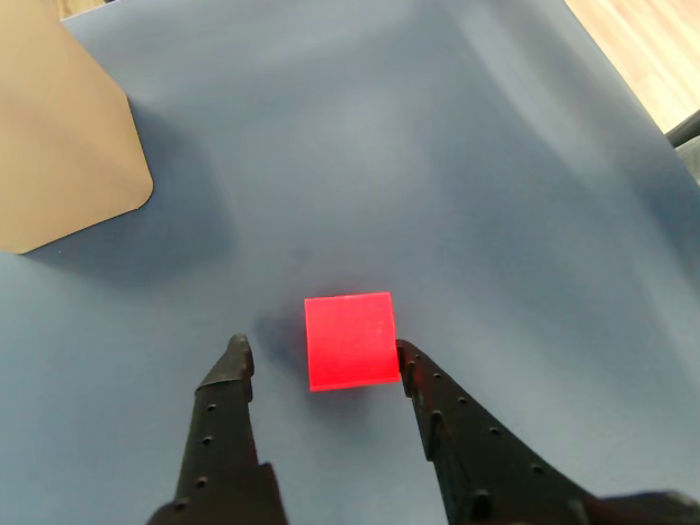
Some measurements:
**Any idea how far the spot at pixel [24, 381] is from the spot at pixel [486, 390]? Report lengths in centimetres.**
Best guess: 18.5 cm.

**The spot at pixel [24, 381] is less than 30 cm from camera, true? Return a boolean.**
True

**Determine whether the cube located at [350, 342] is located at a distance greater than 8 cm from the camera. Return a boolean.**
True

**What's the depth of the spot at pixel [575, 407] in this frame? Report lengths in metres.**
That's 0.187 m.

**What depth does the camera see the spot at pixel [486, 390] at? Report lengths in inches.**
About 7.4 in.

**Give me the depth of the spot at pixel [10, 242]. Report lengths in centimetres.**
It's 16.9 cm away.

